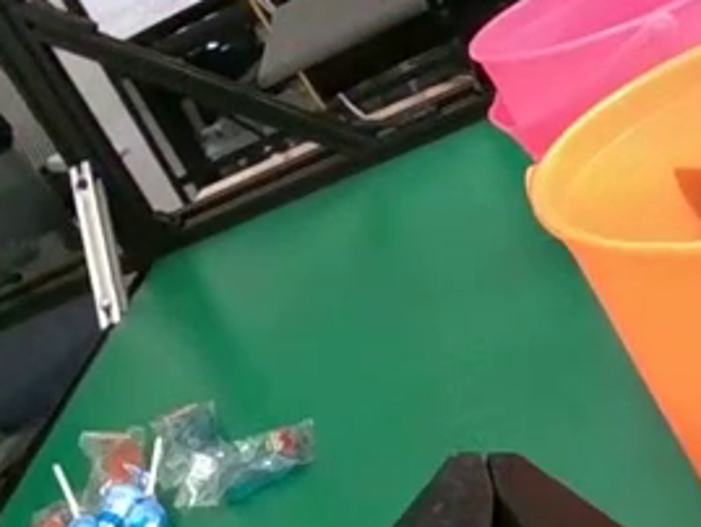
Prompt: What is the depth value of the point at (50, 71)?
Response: About 73.2 centimeters

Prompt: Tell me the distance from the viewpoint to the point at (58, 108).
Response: About 73.6 centimeters

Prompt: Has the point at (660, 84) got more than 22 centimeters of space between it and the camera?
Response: Yes

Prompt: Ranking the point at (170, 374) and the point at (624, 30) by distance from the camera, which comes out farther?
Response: The point at (170, 374)

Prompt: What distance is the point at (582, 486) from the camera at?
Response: About 29.9 centimeters

